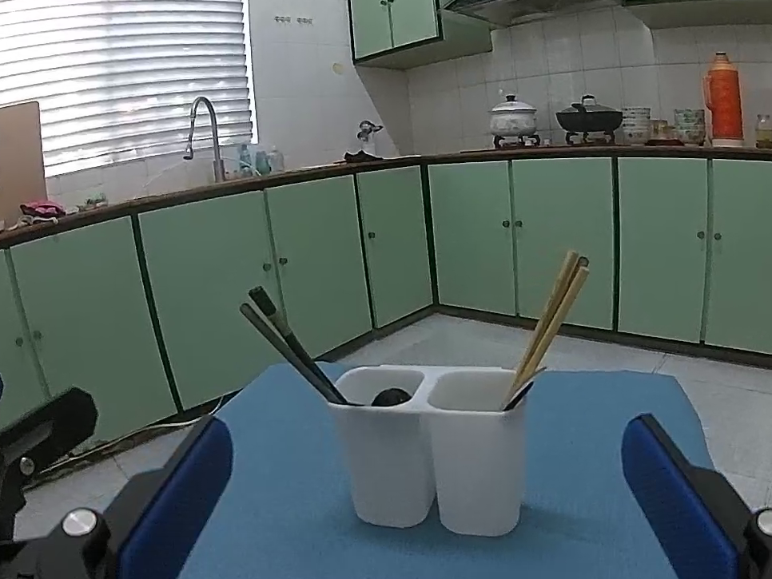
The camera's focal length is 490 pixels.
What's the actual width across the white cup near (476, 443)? The white cup near (476, 443) is approximately 68 mm in width.
